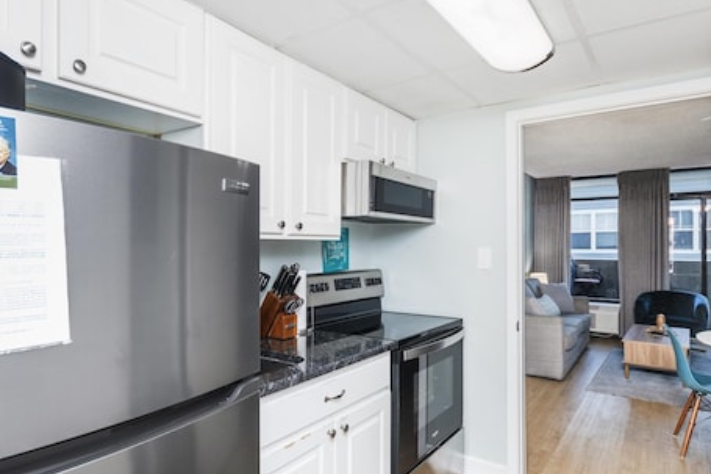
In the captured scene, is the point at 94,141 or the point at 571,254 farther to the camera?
the point at 571,254

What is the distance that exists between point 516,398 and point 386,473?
911 millimetres

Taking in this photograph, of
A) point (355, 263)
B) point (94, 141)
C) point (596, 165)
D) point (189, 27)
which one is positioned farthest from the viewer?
point (596, 165)

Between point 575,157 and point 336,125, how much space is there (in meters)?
3.87

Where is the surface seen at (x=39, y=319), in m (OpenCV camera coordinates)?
(-0.53, 0.14, 0.75)

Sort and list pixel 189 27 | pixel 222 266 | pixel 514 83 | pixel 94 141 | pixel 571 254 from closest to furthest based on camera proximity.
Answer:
pixel 94 141 → pixel 222 266 → pixel 189 27 → pixel 514 83 → pixel 571 254

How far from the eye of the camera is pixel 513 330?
232cm

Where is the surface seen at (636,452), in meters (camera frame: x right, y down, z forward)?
(1.83, 1.40, 2.65)

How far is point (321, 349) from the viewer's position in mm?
1711

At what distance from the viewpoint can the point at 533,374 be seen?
169 inches

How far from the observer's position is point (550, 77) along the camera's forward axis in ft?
6.82

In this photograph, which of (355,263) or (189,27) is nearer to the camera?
(189,27)

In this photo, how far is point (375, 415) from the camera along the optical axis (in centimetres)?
178

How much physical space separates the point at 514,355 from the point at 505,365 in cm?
8

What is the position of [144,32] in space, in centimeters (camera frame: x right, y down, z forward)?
(-63, -61, 137)

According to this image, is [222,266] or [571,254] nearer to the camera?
[222,266]

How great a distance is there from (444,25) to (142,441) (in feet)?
5.23

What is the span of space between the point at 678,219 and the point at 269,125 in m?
6.34

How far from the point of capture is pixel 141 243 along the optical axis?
0.90 metres

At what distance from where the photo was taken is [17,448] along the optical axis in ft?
2.37

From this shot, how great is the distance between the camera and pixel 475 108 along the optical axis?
2.51 m

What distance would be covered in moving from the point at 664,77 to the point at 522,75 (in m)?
0.67

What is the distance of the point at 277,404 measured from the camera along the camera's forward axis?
1.34 meters
